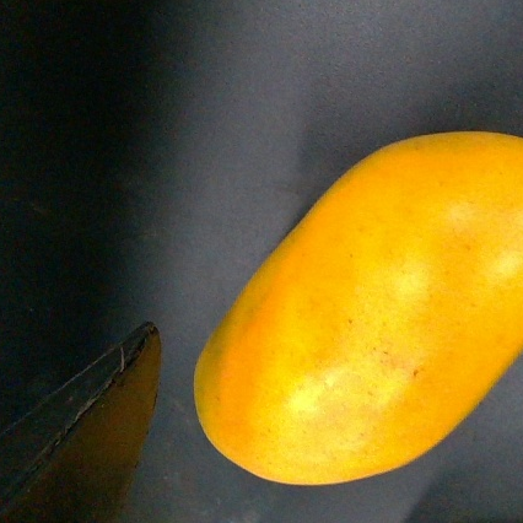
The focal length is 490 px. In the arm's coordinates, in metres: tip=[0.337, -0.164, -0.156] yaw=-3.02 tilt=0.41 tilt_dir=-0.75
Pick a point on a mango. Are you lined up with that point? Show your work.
Mango: at (409, 306)
Where the gripper would land: (359, 343)
Gap right in the picture ≈ 0.010 m
Gap up in the picture ≈ 0.009 m
Picture right, in the arm's axes = (cos(yaw), sin(yaw)) = (cos(-3.02), sin(-3.02)) = (-0.993, -0.121)
Picture up, in the arm's axes = (-sin(yaw), cos(yaw)) = (0.121, -0.993)
Move = gap right · picture right + gap up · picture up = 0.010 · (-0.993, -0.121) + 0.009 · (0.121, -0.993) = (-0.009, -0.010) m
Goal = tip + move = (0.337, -0.164) + (-0.009, -0.010) = (0.328, -0.174) m
Distance to move = √((-0.009)² + (-0.010)²) = 0.013 m
Lined up (within 0.02 m)? 0.013 < 0.02, so yes
